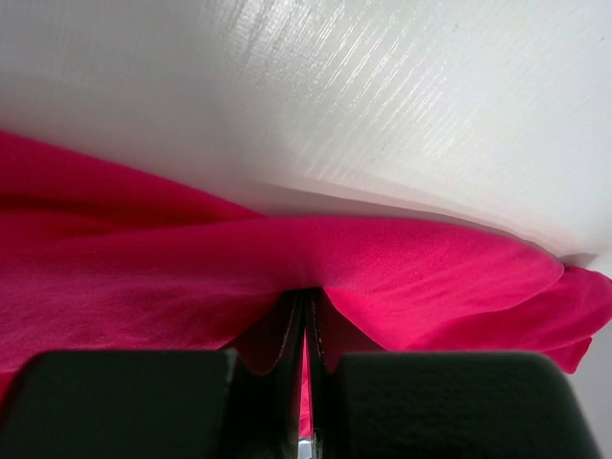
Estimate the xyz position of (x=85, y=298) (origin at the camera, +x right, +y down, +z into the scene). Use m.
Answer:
(-0.063, 0.018, 0.105)

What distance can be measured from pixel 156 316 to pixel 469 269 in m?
0.15

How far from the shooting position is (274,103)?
0.08 m

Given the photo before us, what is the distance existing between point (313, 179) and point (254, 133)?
2.5 centimetres

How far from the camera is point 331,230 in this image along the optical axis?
12.5 centimetres

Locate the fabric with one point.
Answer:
(402, 269)

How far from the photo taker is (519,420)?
1.17 inches

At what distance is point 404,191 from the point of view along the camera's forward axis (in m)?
0.13

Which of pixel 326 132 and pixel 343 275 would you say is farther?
pixel 343 275

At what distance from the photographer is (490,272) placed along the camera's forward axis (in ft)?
0.66

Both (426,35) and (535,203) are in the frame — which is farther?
(535,203)

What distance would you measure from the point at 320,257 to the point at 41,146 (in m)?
0.08

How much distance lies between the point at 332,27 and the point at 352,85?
0.049 ft

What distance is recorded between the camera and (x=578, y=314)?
0.897ft

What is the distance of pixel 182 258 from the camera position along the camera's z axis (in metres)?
0.10

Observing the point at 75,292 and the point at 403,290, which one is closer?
the point at 75,292

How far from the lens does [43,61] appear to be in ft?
0.20

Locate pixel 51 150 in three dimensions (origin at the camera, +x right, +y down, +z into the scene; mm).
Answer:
(-51, -17, 73)
